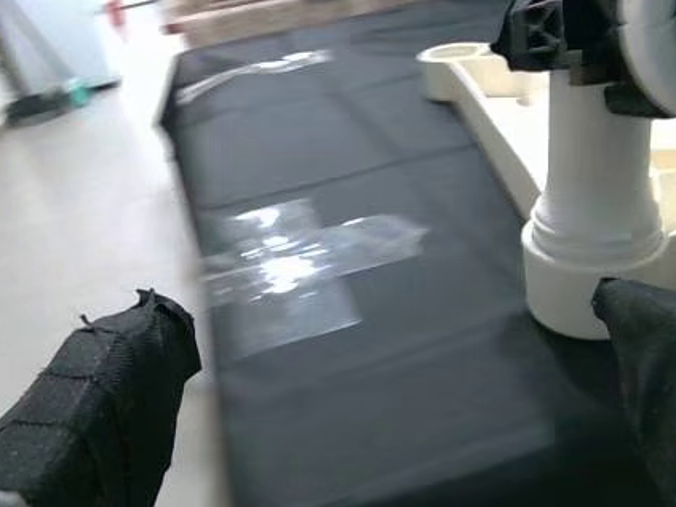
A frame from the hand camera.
The distance between the lens and pixel <24, 491> is 6.1 cm.
The distance between the lens and pixel <445, 130> is 51.4 cm.
The distance between the lens and pixel <381, 27> is 86.5 cm.
The distance between the lens and pixel <515, 279> is 32.5 cm.
